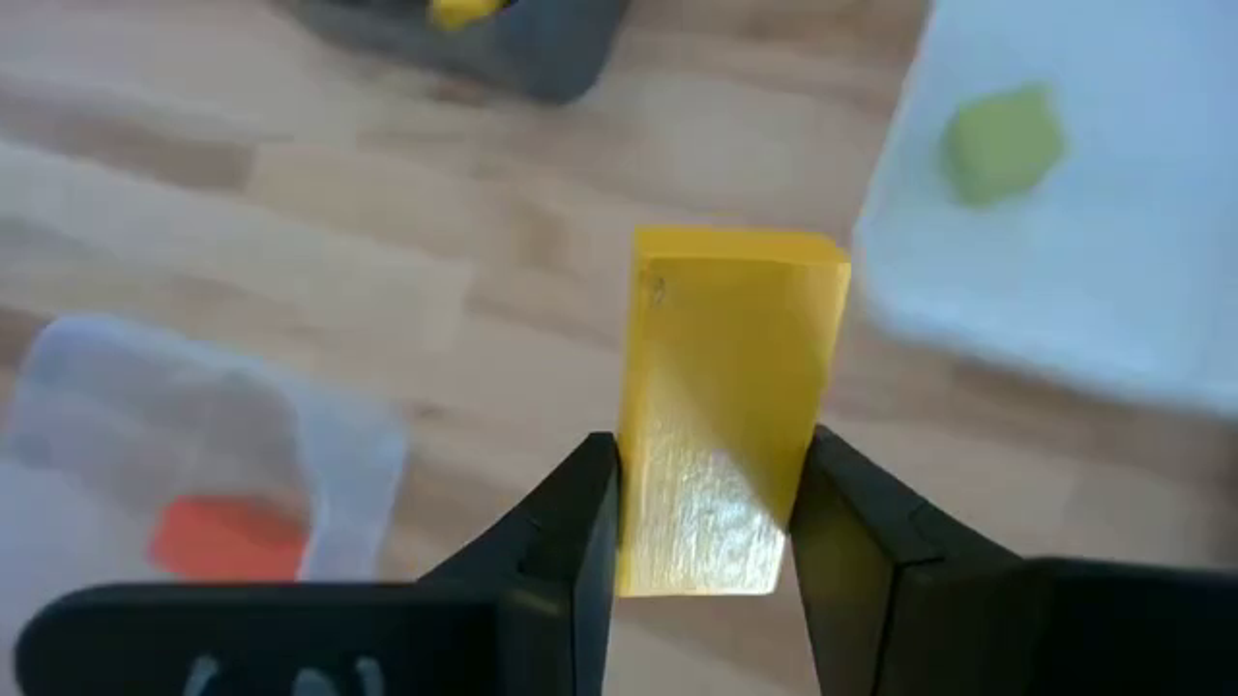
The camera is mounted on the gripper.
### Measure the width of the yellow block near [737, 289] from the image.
Something like 2.7 centimeters.

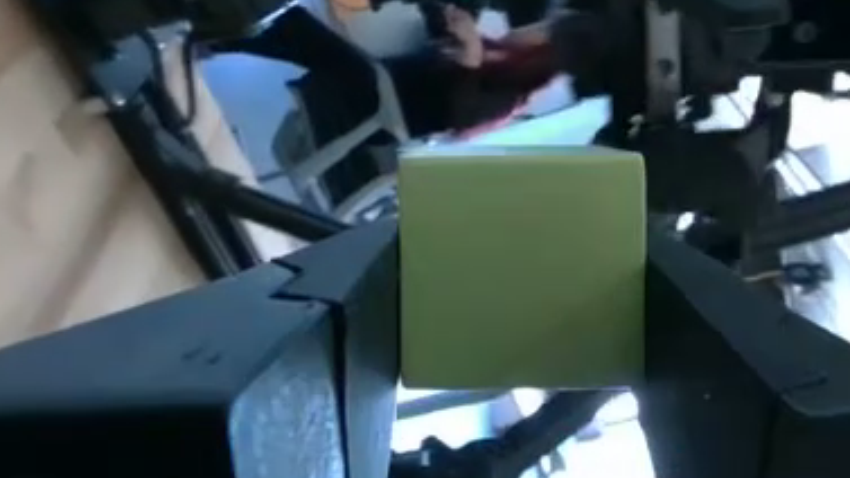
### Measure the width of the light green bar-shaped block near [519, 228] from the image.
Something like 3.1 centimeters.

